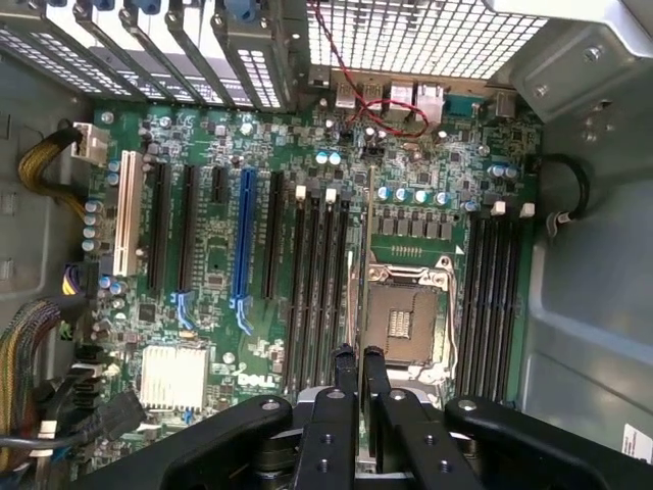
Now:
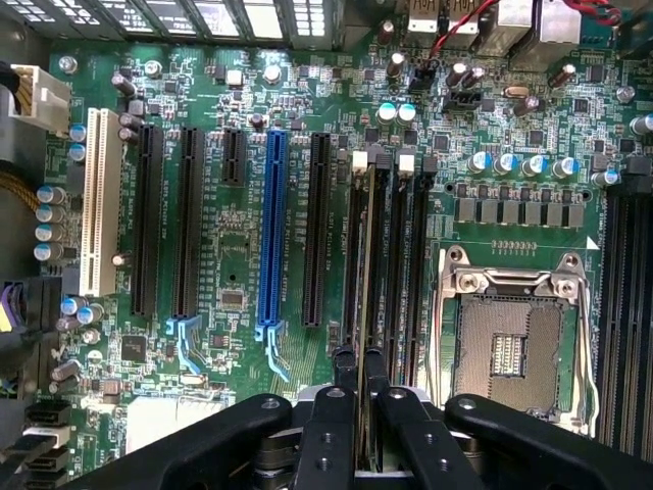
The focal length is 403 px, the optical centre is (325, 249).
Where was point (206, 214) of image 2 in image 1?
[199, 223]
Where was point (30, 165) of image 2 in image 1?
[79, 186]
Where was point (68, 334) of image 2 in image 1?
[102, 301]
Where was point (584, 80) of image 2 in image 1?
[457, 139]
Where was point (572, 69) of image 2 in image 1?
[444, 134]
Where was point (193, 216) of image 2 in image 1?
[190, 224]
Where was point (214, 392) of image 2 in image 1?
[201, 342]
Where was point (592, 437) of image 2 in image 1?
[452, 379]
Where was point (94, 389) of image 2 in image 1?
[119, 339]
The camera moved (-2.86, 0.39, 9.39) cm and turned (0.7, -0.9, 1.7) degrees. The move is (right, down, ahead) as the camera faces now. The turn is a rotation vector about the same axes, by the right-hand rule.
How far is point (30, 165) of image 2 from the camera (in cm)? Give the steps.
In image 1: (79, 186)
Lens distortion: small
Without the rotation = (79, 186) rotated by (-0.7, 0.9, -1.7) degrees = (86, 199)
Shift in x = 86 - 30 = 56 px
Pixels from centre = 86 - 325 = -239 px
Depth = (focal length * move right - pixels from centre * move ahead) / shift = (403 * (-2.86) - (-239) * 9.39) / 56 = (-1152.58 - (-2244.21)) / 56 = 1091.63 / 56 = 19.5 cm
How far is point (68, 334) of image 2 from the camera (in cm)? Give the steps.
In image 1: (102, 301)
Lens distortion: small
Without the rotation = (102, 301) rotated by (-0.7, 0.9, -1.7) degrees = (112, 312)
Shift in x = 112 - 68 = 44 px
Pixels from centre = 112 - 325 = -213 px
Depth = (focal length * move right - pixels from centre * move ahead) / shift = (403 * (-2.86) - (-213) * 9.39) / 44 = (-1152.58 - (-2000.07)) / 44 = 847.49 / 44 = 19.3 cm
